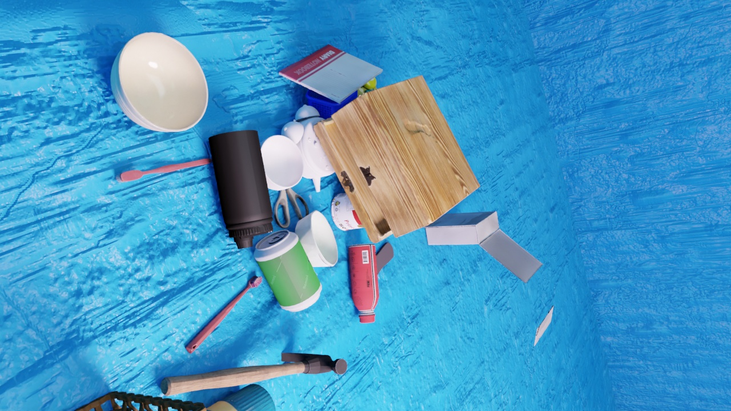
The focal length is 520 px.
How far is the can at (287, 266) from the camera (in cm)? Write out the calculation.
Edges: (270, 234), (306, 308)
True size across the view ~ 15.6 cm
Apparent size = sqrt((306 - 270)**2 + (308 - 234)**2) = 82 px
Depth = focal length * true size / apparent size = 520 * 15.6 / 82 = 98.9 cm
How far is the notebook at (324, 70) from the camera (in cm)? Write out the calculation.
Edges: (279, 74), (382, 70)
True size across the view ~ 22.6 cm
Apparent size = sqrt((382 - 279)**2 + (74 - 70)**2) = 103 px
Depth = focal length * true size / apparent size = 520 * 22.6 / 103 = 114.1 cm
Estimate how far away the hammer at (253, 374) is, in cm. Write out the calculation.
Edges: (160, 382), (344, 360)
True size across the view ~ 31.3 cm
Apparent size = sqrt((344 - 160)**2 + (382 - 360)**2) = 185 px
Depth = focal length * true size / apparent size = 520 * 31.3 / 185 = 88.0 cm
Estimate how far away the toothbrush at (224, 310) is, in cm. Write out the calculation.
Edges: (260, 276), (187, 351)
True size across the view ~ 18.1 cm
Apparent size = sqrt((260 - 187)**2 + (351 - 276)**2) = 105 px
Depth = focal length * true size / apparent size = 520 * 18.1 / 105 = 89.6 cm
